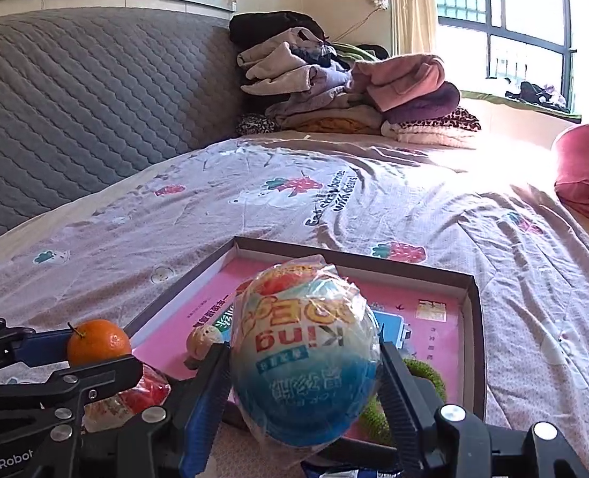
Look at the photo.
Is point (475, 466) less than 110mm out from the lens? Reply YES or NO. YES.
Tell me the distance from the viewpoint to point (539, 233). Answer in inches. Approximately 18.0in.
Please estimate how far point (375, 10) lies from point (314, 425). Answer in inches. Roughly 114.5in.
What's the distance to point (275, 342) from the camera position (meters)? 0.093m from the camera.
